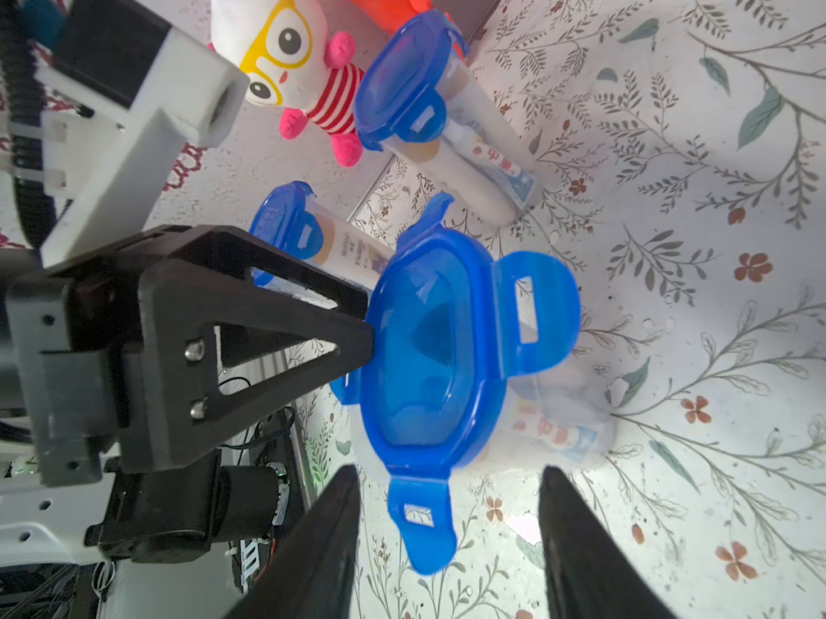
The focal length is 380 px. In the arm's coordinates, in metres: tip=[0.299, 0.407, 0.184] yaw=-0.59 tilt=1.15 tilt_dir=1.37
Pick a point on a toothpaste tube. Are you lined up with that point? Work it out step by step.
Toothpaste tube: at (550, 429)
Where the gripper would land if lowered vertically: (646, 506)
Gap right in the picture ≈ -0.012 m
Gap up in the picture ≈ 0.027 m
Picture right, in the arm's axes = (cos(yaw), sin(yaw)) = (cos(-0.59), sin(-0.59)) = (0.831, -0.556)
Picture up, in the arm's axes = (-sin(yaw), cos(yaw)) = (0.556, 0.831)
Move = gap right * picture right + gap up * picture up = -0.012 * (0.831, -0.556) + 0.027 * (0.556, 0.831) = (0.005, 0.029) m
New position = tip + move = (0.299, 0.407) + (0.005, 0.029) = (0.304, 0.436) m
Distance to move = sqrt(0.005^2 + 0.029^2) = 0.029 m
Lined up (within 0.02 m)? 0.029 >= 0.02, so no
